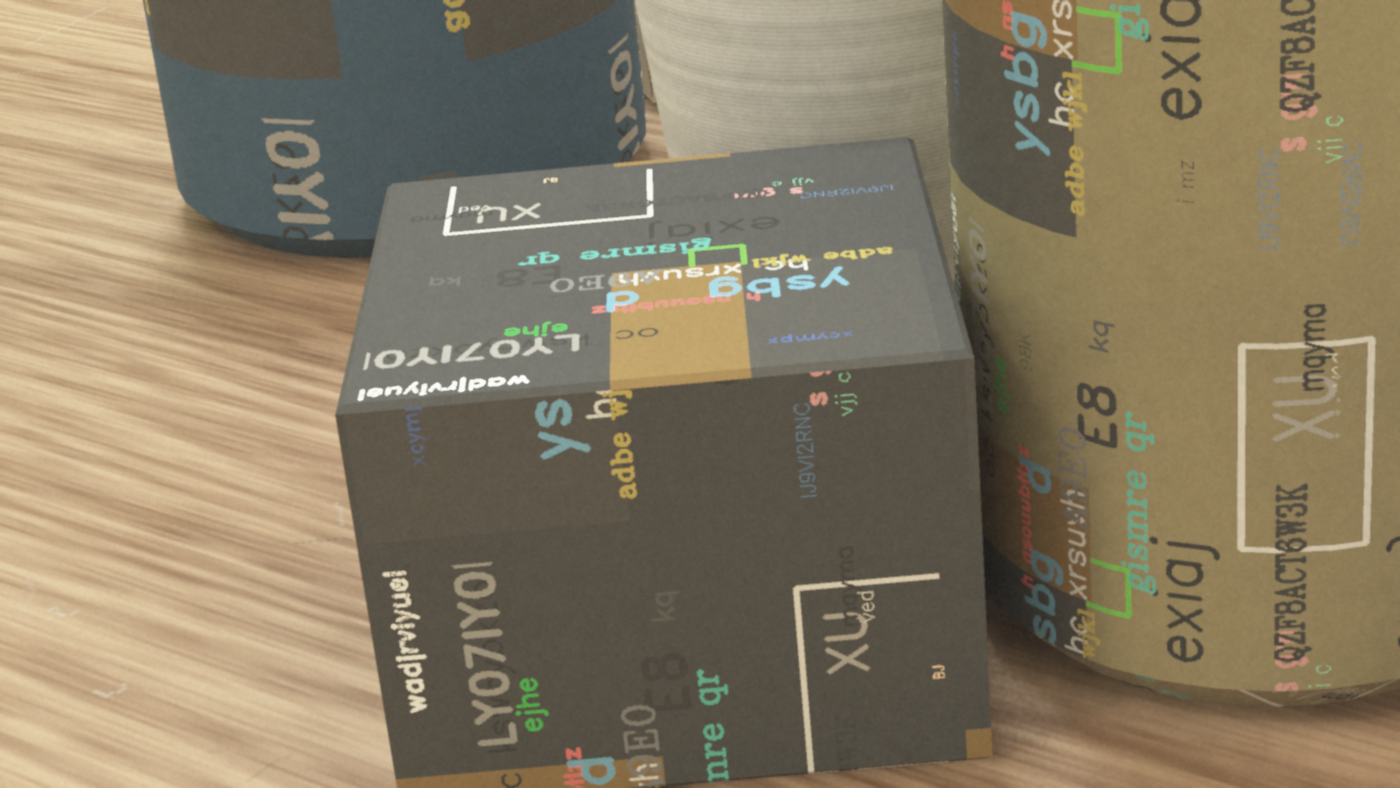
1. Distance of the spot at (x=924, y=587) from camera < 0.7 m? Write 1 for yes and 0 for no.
1
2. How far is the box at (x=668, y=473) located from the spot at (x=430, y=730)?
0.042 m.
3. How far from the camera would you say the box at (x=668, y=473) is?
0.283 m.
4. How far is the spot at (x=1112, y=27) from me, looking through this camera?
0.270 m.
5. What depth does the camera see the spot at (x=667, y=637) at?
0.292 m.
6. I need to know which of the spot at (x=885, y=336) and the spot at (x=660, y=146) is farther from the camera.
The spot at (x=660, y=146).
